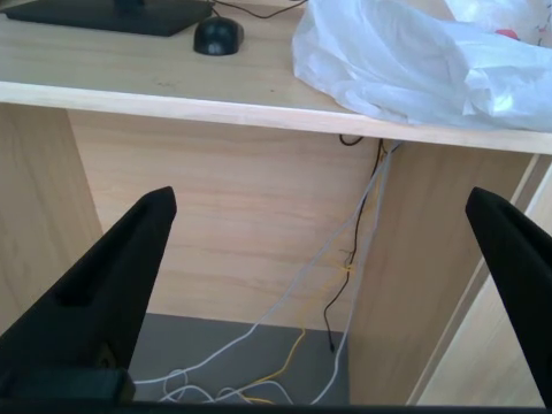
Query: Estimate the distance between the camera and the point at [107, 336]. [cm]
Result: 8.0 cm.
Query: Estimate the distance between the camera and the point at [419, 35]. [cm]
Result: 25.5 cm.
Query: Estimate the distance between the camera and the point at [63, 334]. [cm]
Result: 7.2 cm.
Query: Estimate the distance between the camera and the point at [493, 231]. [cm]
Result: 11.0 cm.
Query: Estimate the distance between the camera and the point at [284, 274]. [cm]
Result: 111.9 cm.
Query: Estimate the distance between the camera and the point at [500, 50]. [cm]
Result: 21.7 cm.
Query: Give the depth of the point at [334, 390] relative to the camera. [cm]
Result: 110.4 cm.
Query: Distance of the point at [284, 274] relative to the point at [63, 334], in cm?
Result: 106.4 cm.
